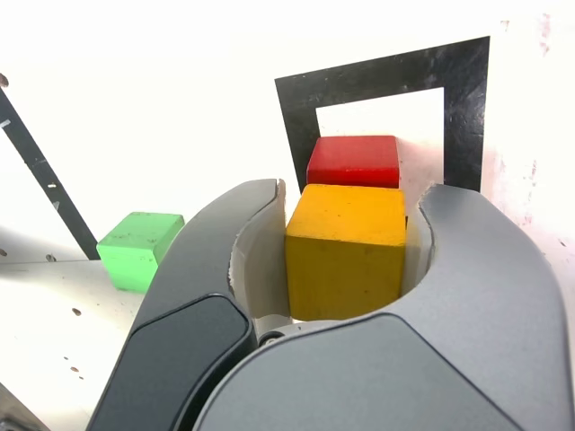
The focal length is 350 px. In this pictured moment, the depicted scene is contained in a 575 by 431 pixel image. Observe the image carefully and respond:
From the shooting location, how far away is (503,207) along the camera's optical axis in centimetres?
18.7

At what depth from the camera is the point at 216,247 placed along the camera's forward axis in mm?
86

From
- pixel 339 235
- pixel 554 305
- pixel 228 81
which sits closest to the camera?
pixel 554 305

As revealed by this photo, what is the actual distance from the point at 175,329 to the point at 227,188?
15.6cm

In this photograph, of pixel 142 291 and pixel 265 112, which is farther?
pixel 142 291

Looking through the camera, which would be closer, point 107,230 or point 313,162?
point 313,162

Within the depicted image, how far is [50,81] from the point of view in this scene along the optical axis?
0.20 metres

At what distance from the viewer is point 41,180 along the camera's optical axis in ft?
0.82

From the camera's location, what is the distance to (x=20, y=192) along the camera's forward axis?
261 millimetres

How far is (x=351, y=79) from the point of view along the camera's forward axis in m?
0.17

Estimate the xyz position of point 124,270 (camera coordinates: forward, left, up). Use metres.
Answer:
(0.221, 0.102, -0.035)

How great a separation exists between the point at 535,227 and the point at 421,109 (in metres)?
0.09

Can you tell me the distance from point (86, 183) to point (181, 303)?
0.21 metres

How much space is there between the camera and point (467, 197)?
92mm

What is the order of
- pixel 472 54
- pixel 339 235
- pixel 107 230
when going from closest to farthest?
pixel 339 235, pixel 472 54, pixel 107 230

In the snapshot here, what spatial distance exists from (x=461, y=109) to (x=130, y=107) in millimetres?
178

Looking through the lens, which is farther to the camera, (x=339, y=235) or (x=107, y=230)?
(x=107, y=230)

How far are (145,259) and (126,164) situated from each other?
6.4 centimetres

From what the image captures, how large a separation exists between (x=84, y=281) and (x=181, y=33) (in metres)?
0.23

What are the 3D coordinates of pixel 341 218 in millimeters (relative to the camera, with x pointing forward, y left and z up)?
(122, -20, -1)

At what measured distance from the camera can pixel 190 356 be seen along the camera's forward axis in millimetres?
63

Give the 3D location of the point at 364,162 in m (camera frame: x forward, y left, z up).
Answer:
(0.154, -0.035, 0.023)

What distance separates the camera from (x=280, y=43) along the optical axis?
16.7cm
